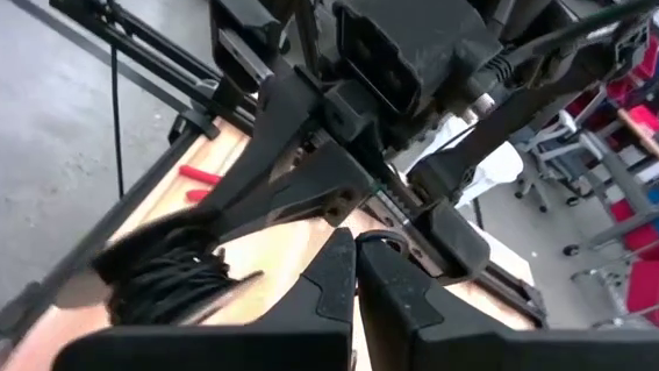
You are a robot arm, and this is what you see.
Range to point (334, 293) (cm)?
6.8 centimetres

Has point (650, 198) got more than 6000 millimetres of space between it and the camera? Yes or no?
No

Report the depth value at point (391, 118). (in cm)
16.3 centimetres

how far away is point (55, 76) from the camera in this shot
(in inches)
53.2 inches

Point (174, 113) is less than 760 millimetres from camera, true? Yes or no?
No

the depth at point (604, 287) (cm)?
299.4 centimetres

